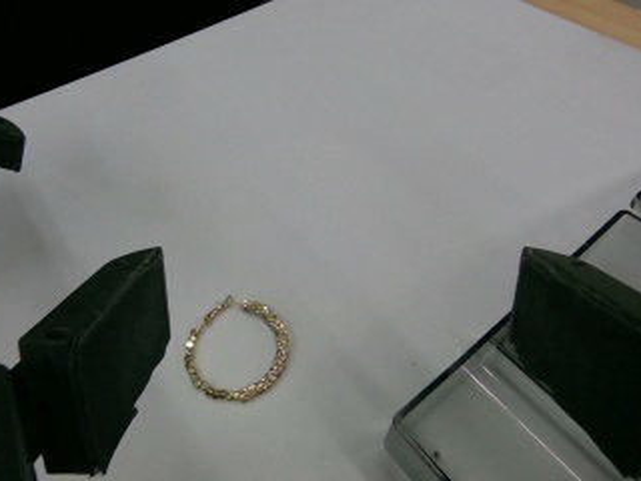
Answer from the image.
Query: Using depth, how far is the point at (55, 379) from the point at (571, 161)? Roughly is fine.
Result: 0.26m.
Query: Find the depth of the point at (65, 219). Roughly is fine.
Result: 0.23m.
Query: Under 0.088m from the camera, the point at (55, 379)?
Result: Yes.
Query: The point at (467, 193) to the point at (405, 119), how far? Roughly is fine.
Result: 0.07m.
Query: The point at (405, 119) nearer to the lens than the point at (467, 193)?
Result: No.
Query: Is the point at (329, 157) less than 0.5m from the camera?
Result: Yes.
